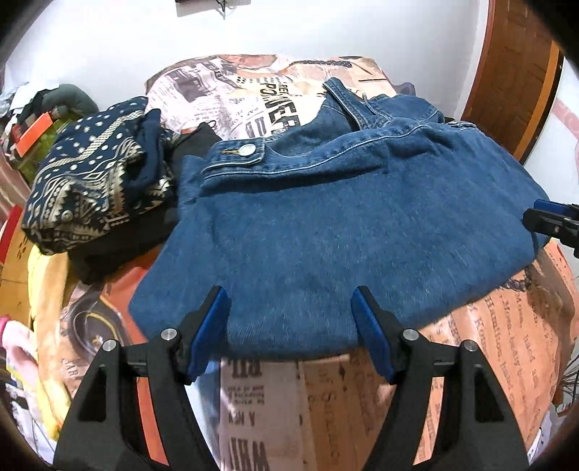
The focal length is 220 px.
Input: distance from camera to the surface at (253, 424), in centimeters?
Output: 10.4 centimeters
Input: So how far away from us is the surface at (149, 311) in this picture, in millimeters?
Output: 112 millimeters
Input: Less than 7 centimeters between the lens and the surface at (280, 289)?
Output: No
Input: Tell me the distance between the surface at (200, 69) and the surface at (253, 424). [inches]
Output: 26.7 inches
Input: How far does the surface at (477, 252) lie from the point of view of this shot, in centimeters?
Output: 12.2 centimeters
